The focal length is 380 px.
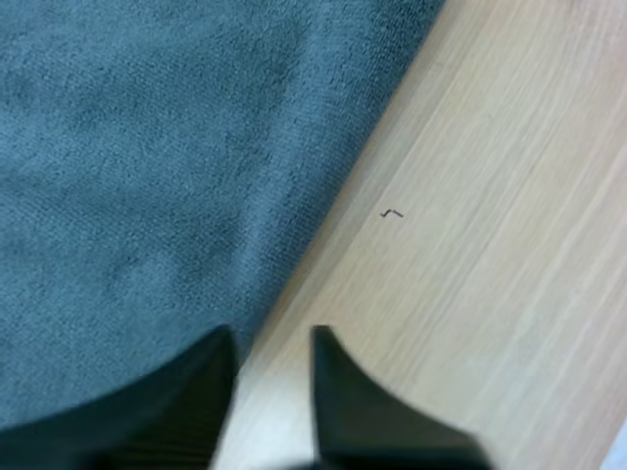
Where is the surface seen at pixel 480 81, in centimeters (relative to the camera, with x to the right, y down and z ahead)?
(7.4, -7.1, 17.0)

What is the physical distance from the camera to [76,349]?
0.16m

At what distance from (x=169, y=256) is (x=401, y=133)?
11.5 centimetres

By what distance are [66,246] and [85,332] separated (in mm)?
39

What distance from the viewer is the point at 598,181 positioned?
16.2 cm

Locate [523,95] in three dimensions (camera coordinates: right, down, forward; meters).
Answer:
(0.092, -0.064, 0.168)

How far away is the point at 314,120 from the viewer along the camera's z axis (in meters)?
0.16

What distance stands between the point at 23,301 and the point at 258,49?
0.508 feet

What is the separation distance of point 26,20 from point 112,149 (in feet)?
0.26

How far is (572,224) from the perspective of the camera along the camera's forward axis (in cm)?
16.1

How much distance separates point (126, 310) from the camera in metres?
0.16

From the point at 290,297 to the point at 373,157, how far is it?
72 millimetres

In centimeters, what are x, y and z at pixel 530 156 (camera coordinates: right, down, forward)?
(9.3, -3.6, 16.5)

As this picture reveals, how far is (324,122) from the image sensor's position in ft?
0.51

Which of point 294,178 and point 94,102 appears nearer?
point 294,178

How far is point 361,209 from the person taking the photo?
167 mm

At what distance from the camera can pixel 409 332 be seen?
16.0 centimetres

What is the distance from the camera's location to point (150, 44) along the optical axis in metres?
0.18

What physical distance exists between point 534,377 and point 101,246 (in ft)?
0.63
